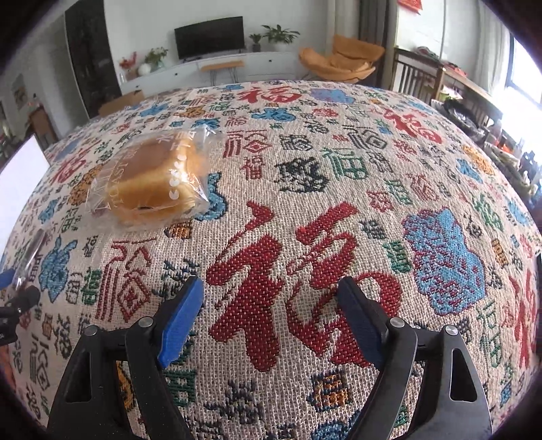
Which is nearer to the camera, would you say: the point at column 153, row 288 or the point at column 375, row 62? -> The point at column 153, row 288.
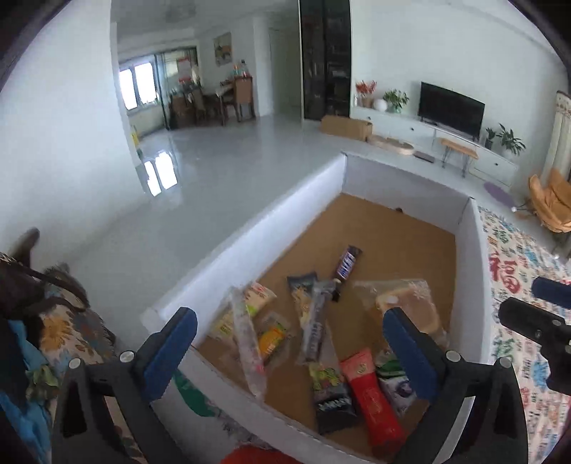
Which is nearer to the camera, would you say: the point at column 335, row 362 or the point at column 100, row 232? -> The point at column 335, row 362.
